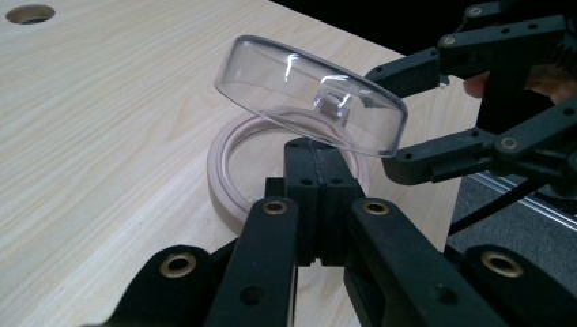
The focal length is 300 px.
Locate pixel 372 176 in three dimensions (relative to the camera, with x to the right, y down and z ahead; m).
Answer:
(0.077, 0.012, 0.266)

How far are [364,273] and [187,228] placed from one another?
17.0 centimetres

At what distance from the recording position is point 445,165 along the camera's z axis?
131 mm

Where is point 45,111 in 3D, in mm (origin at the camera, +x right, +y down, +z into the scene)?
(-218, -47, 264)

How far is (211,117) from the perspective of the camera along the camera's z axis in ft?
0.938

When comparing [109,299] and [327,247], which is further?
[109,299]

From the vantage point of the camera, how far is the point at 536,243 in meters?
1.008

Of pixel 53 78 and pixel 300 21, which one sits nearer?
pixel 53 78

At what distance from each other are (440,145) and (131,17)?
1.350 feet

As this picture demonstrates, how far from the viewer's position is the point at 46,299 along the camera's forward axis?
17.5 centimetres

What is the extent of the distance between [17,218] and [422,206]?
12.12 inches

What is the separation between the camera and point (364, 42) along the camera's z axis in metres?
0.416

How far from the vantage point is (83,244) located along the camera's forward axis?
0.647 feet

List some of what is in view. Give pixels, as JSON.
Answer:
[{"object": "tilted clear lid", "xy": [309, 93]}]

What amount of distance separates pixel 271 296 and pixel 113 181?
223 mm

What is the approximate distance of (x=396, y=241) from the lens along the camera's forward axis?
0.062 m

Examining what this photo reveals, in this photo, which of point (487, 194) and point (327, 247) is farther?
point (487, 194)

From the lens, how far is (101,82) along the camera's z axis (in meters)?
0.297
